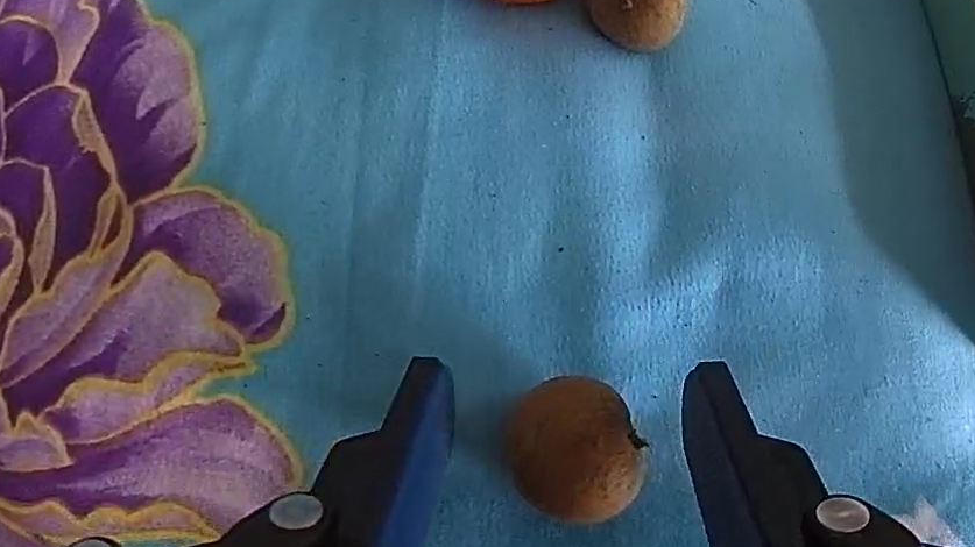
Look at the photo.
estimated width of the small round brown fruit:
2 cm
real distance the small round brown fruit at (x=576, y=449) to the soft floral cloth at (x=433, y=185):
6 cm
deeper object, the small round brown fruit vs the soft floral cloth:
the soft floral cloth
